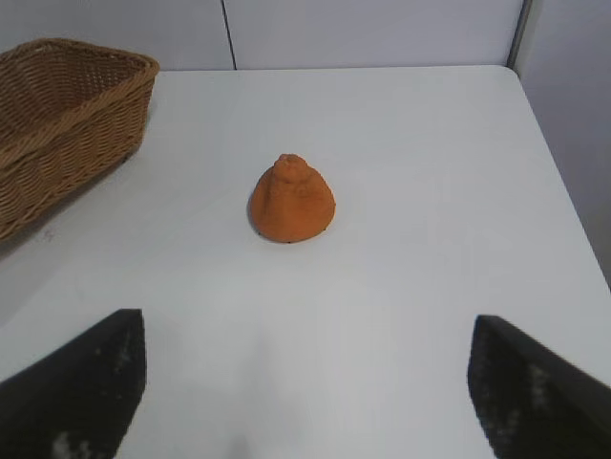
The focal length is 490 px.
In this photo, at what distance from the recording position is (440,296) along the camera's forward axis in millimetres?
418

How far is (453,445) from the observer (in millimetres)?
335

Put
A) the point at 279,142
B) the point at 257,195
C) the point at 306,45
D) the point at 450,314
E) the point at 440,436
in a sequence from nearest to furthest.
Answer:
the point at 440,436 < the point at 450,314 < the point at 257,195 < the point at 279,142 < the point at 306,45

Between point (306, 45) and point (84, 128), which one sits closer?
point (84, 128)

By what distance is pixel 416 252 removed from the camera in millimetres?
454

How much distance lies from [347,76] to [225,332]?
0.431 metres

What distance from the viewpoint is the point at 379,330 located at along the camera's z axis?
398mm

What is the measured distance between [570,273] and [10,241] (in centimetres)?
52.3

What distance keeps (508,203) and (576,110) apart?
0.285 m

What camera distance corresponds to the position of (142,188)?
1.758 ft

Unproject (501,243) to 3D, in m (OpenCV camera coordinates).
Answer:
(0.179, 0.023, 0.459)

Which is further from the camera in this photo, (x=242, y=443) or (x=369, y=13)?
(x=369, y=13)

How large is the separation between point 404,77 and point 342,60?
0.094 meters

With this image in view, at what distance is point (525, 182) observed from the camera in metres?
0.519

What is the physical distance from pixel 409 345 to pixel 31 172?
13.89 inches

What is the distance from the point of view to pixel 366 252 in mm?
457

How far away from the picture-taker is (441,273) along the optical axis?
1.430 ft

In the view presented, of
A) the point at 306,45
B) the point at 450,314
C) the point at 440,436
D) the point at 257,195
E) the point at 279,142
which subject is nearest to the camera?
the point at 440,436

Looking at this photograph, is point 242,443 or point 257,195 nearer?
point 242,443

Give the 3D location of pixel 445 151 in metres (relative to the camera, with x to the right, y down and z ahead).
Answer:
(0.156, -0.077, 0.562)

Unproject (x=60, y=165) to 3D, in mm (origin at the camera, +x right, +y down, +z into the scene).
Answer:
(-235, -50, 468)

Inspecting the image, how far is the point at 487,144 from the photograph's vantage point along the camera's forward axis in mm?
567

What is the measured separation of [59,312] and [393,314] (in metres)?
0.284
